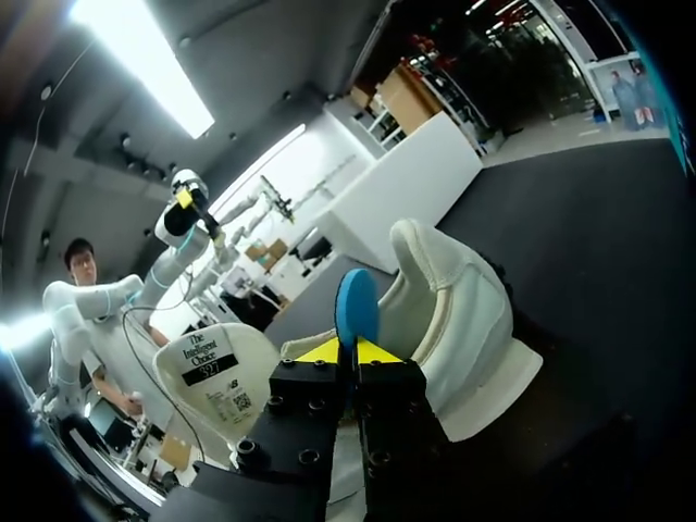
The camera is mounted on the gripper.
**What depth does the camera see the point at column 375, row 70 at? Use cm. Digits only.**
364.2

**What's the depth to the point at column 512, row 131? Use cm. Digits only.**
233.1

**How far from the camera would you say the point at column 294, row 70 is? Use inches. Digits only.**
128.3

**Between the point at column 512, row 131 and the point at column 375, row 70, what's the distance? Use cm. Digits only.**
304.6

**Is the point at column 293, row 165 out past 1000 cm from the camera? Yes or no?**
no

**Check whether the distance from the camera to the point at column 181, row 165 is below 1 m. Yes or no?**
no

